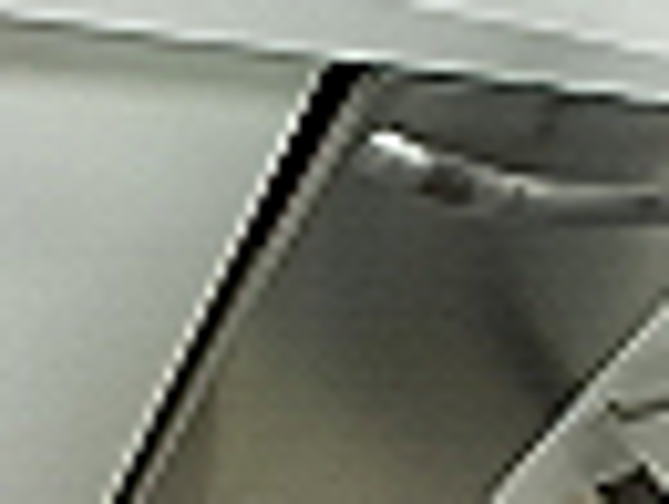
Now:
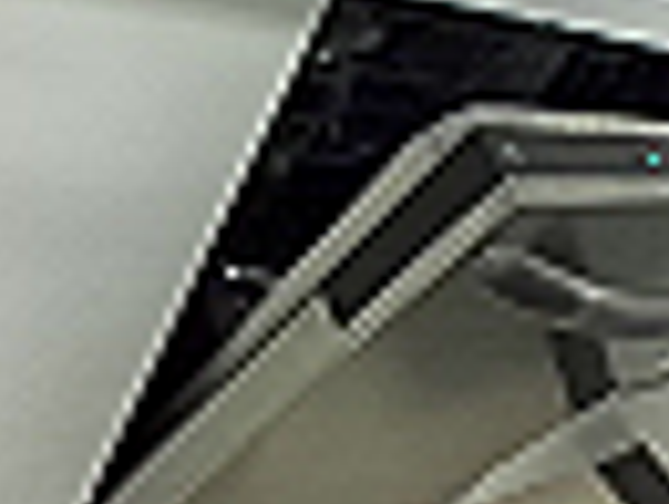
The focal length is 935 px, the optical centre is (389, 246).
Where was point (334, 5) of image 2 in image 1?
[324, 84]
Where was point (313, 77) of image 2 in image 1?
[306, 139]
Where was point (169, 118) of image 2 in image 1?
[165, 185]
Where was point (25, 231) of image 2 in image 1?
[25, 293]
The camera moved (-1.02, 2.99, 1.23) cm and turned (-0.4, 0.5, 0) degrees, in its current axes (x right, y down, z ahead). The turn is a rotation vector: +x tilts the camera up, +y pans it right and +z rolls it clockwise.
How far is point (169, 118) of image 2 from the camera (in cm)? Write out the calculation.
Same point in image 1: (165, 185)
Lens distortion: small
Corrected for the turn = (165, 185) rotated by (0.4, -0.5, 0) degrees = (156, 178)
Parallax in y = 178 - 118 = 60 px
Pixels from centre = 178 - 246 = -68 px
Depth = (focal length * move down - pixels from centre * move ahead) / parallax = (935 * 2.99 - (-68) * 1.23) / 60 = (2795.65 - (-83.64)) / 60 = 2879.29 / 60 = 48.0 cm
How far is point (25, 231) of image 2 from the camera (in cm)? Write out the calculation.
Same point in image 1: (25, 293)
Lens distortion: small
Corrected for the turn = (25, 293) rotated by (0.4, -0.5, 0) degrees = (16, 287)
Parallax in y = 287 - 231 = 56 px
Pixels from centre = 287 - 246 = 41 px
Depth = (focal length * move down - pixels from centre * move ahead) / parallax = (935 * 2.99 - 41 * 1.23) / 56 = (2795.65 - 50.43) / 56 = 2745.22 / 56 = 49.0 cm
